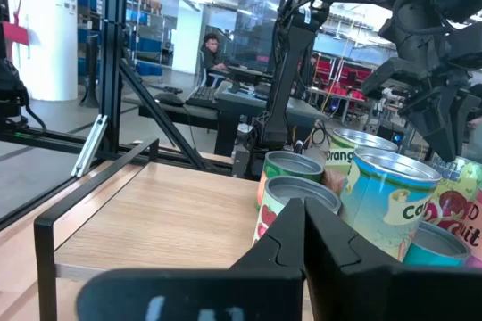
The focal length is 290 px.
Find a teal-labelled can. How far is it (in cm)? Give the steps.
Pixel: (385, 201)
Edge pixels: (345, 181), (422, 217)
Size in the image = √((422 − 345)² + (217 − 181)²) = 85 px
Physical size ≈ 6.2 cm
Distance from the camera = focal length × physical size / size in the image = 290 × 6.2 / 85 = 21.2 cm
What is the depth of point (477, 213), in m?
0.260
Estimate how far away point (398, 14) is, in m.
0.377
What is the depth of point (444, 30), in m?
0.342
